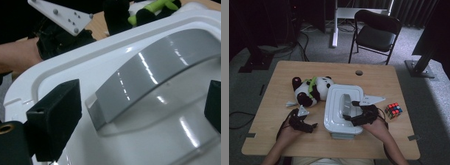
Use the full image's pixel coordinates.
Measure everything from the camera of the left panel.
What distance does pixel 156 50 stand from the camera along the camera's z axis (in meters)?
0.100

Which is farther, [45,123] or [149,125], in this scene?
[149,125]

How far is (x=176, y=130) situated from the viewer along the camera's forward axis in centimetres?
10.4

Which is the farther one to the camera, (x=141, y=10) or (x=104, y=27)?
(x=104, y=27)

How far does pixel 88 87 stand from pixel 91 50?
0.151 feet

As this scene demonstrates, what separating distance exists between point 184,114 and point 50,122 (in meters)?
0.078

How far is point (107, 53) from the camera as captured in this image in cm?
17.4

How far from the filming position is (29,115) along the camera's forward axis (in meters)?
0.063

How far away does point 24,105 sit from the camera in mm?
131

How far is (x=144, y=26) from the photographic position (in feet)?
0.615

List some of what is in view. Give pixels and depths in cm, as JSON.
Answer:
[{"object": "grey handle", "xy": [163, 70], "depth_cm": 9.2}]

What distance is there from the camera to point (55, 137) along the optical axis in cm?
6.8

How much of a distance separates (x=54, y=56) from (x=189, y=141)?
233mm

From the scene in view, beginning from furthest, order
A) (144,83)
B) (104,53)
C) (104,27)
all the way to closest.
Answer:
(104,27)
(104,53)
(144,83)

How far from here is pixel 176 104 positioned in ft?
0.385

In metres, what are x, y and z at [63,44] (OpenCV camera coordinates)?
(-0.076, -0.064, 0.274)

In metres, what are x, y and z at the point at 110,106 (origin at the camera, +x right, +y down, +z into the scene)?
(0.000, 0.015, 0.105)
